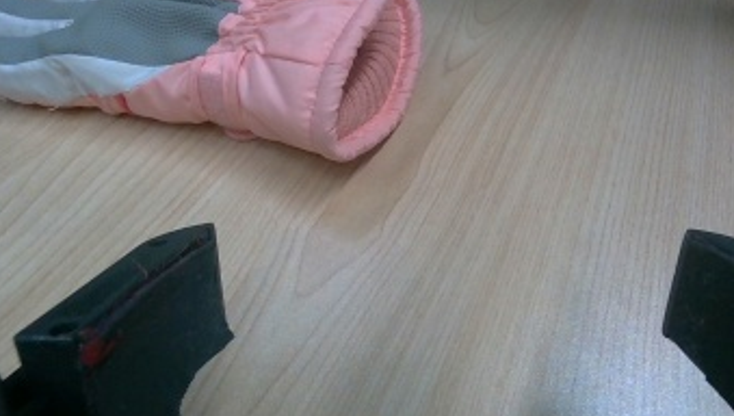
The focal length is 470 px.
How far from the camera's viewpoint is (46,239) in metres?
0.167

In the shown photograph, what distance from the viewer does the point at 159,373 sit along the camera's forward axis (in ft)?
0.241

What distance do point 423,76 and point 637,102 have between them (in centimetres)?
9.2

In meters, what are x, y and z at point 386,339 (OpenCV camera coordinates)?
(0.006, 0.037, 0.131)

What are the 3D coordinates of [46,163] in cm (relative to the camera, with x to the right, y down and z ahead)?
(-12.5, -1.7, 19.4)

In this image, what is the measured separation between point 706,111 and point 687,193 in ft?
0.171

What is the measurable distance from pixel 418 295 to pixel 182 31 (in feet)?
0.440

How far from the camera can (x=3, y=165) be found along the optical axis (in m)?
0.195

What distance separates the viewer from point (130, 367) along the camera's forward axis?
6.7cm

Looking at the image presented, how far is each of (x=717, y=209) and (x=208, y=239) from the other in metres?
0.161

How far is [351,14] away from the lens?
0.524 ft

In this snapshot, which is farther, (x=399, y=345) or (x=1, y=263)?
(x=1, y=263)

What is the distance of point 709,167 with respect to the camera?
0.164 m

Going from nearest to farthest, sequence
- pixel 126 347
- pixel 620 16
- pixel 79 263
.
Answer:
pixel 126 347
pixel 79 263
pixel 620 16

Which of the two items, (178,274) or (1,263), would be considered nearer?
(178,274)

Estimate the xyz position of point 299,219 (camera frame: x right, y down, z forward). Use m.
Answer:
(-0.023, 0.004, 0.164)

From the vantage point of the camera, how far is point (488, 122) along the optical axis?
0.625ft

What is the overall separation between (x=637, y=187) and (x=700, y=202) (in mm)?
21

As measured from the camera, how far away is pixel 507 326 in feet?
0.428

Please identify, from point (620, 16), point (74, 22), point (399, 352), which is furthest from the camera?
point (620, 16)

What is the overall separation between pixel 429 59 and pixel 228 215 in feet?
0.394

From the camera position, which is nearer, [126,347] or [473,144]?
[126,347]

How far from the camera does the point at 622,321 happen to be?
0.128 m
